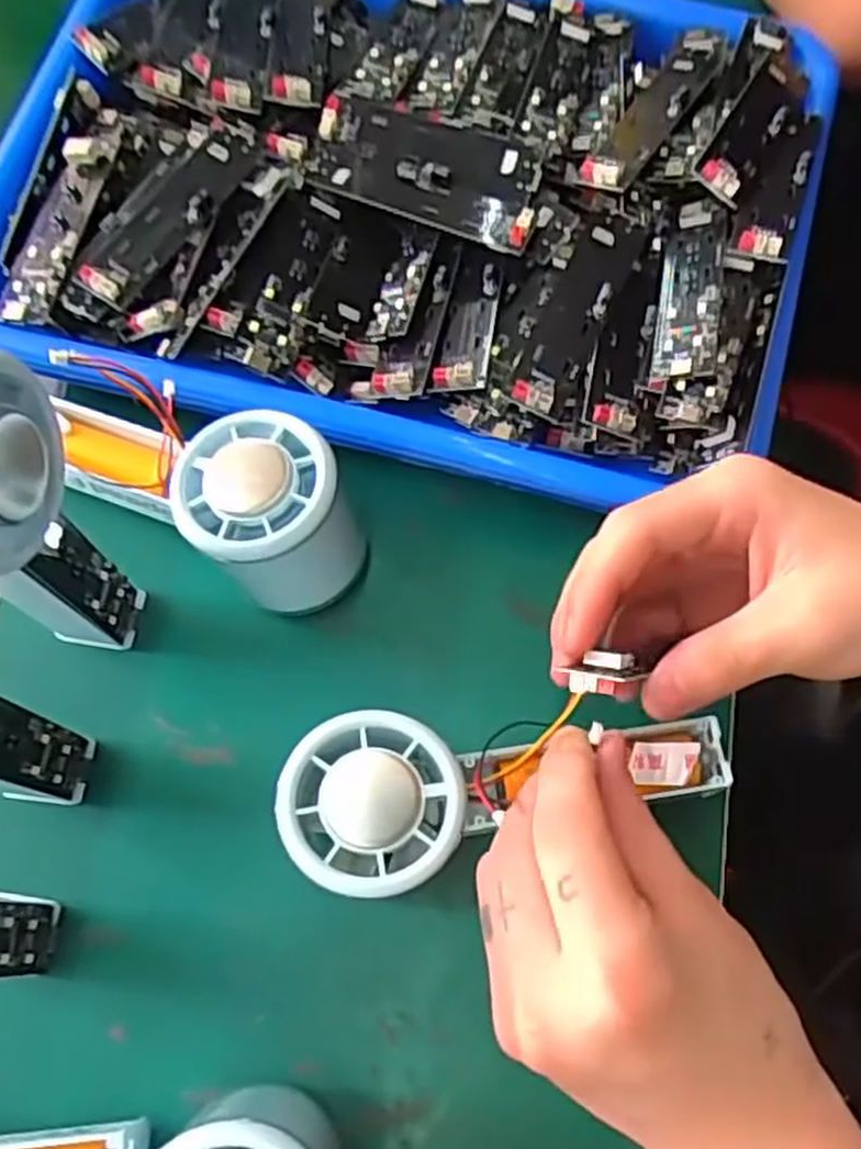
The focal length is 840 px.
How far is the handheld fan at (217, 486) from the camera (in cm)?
31.8
